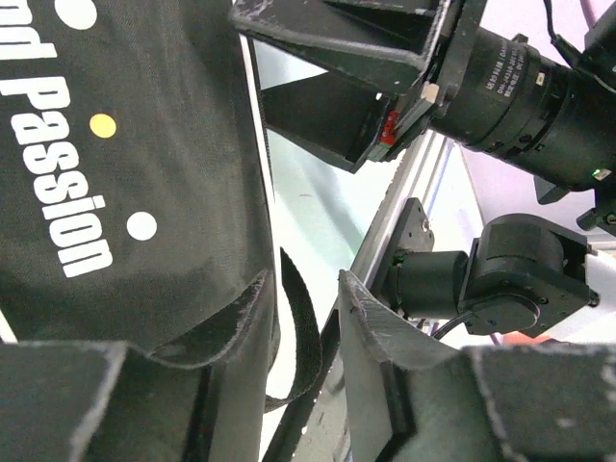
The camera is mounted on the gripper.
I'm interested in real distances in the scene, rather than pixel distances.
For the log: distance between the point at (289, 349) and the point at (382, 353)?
The distance is about 189 mm.
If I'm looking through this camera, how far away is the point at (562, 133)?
185 mm from the camera.
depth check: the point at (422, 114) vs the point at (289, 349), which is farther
It's the point at (289, 349).
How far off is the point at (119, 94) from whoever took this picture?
The depth is 145 mm.
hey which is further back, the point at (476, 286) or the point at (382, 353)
The more distant is the point at (476, 286).
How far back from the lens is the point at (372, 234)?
It's roughly 358 mm from the lens.
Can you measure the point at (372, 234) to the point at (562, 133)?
About 193 mm apart.
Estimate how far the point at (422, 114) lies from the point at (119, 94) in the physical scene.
Roughly 127 mm.
